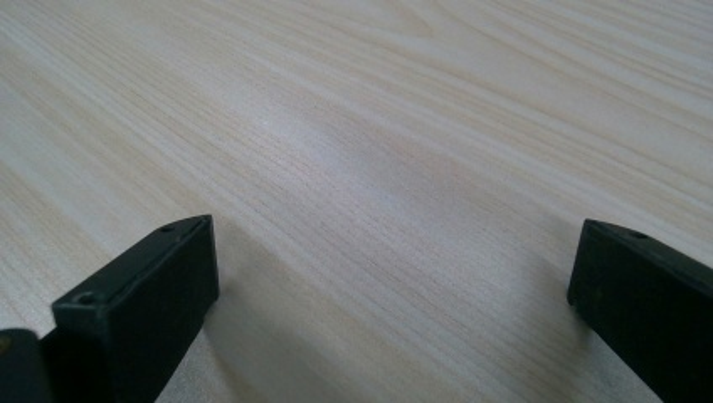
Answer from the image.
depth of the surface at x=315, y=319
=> 9.5 centimeters
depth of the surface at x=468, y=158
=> 11.7 centimeters
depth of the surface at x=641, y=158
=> 11.7 centimeters
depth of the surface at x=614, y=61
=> 13.7 centimeters
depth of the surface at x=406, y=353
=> 9.1 centimeters
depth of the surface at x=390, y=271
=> 10.0 centimeters
